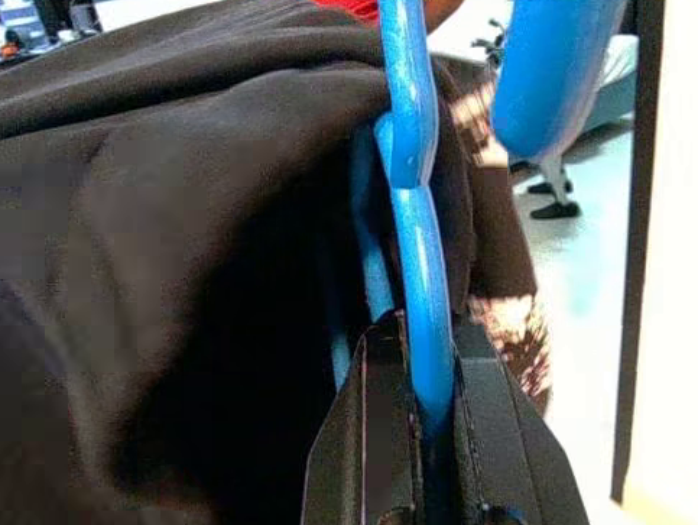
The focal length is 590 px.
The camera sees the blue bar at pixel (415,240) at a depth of 3.3 inches.
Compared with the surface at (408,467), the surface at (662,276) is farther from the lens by 29.6 inches.
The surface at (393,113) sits 3.3 inches from the camera.
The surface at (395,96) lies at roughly 3.3 inches from the camera.
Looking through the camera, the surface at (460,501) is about 2.7 inches away.
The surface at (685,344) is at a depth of 33.1 inches.
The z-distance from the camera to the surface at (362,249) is 4.2 inches.
